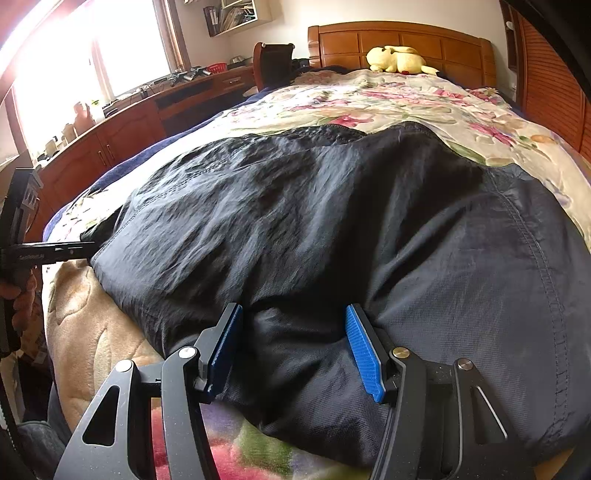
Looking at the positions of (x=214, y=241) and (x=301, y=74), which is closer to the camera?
(x=214, y=241)

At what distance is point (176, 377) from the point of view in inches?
2.37

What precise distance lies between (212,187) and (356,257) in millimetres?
138

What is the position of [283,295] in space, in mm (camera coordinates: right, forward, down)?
(-4, 117, 23)

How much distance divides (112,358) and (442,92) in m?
1.381

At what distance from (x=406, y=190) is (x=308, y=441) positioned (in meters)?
0.159

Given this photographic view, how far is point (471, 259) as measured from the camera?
0.355ft

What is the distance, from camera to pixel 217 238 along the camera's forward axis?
0.485 ft

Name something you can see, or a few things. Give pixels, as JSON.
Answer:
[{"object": "wooden-headboard bed", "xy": [403, 41]}]

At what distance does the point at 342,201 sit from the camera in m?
0.140

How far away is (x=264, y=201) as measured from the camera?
0.161 metres

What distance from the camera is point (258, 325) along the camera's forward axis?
111 mm

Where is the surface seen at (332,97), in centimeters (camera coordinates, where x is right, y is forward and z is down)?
(16.4, 76.3, -60.9)

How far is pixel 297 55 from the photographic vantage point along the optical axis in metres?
1.429

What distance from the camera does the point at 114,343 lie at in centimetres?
14.6

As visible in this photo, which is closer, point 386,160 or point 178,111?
point 386,160

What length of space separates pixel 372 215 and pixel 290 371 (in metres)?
0.102

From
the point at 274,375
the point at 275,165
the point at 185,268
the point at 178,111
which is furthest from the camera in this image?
the point at 178,111
